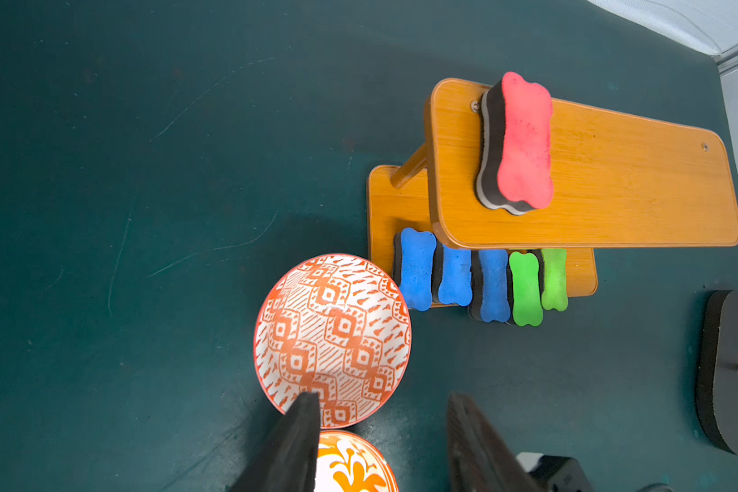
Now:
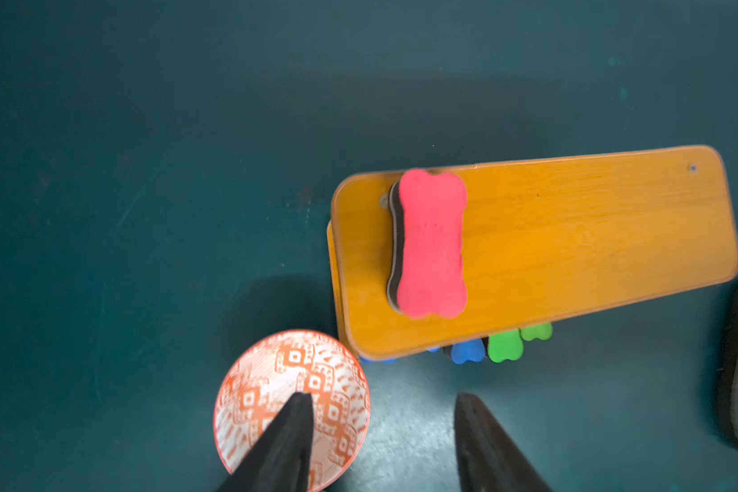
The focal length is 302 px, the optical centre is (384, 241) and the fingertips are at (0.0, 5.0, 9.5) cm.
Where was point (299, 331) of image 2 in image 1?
[348, 256]
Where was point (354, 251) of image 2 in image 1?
[448, 144]
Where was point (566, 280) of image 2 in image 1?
[616, 214]
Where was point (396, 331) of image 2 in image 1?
[480, 225]
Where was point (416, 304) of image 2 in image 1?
[512, 189]
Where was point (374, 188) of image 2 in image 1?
[466, 94]
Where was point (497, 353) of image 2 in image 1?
[520, 316]
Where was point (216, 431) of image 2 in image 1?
[255, 345]
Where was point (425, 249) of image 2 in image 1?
[520, 142]
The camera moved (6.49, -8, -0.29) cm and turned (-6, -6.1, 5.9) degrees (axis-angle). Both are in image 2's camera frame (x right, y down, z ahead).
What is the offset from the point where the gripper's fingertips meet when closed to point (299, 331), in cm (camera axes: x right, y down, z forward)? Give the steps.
In image 1: (348, 256)
Lens distortion: small
Without the rotation = (348, 256) rotated by (6, 6.1, -5.9) degrees = (380, 226)
Shift in y = 226 − 331 = -105 px
Pixels from centre = 226 − 241 = -15 px
Depth = (focal length × move down − pixels from centre × move ahead) ÷ shift = (302 × (-8) − (-15) × (-0.29)) ÷ (-105) = (-2416 − 4.35) ÷ (-105) = -2420.35 ÷ (-105) = 23.1 cm
Right of the camera ≈ -6.5 cm
Down from the camera ≈ 6.5 cm
From the fingertips = (right, down, depth) − fingertips = (-6.5, 6.5, 23.1) − (0.0, 5.0, 9.5) = (-6.5, 1.5, 13.6) cm
Between the fingers? no
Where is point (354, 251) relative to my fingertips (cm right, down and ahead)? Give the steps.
In image 1: (448, 144)
Lens distortion: small
Without the rotation = (448, 144) rotated by (6, 6.1, -5.9) degrees = (473, 96)
Shift in y = 96 − 251 = -155 px
Pixels from centre = 96 − 241 = -145 px
Depth = (focal length × move down − pixels from centre × move ahead) ÷ shift = (302 × (-8) − (-145) × (-0.29)) ÷ (-155) = (-2416 − 42.05) ÷ (-155) = -2458.05 ÷ (-155) = 15.9 cm
Right of the camera = (x − centre x) × depth ÷ focal length = (354 − 384) × 15.9 ÷ 302 = -1.6 cm
Down from the camera = (y − centre y) × depth ÷ focal length = (251 − 241) × 15.9 ÷ 302 = 0.5 cm
From the fingertips = (right, down, depth) − fingertips = (-1.6, 0.5, 15.9) − (0.0, 5.0, 9.5) = (-1.6, -4.5, 6.4) cm
Between the fingers? no
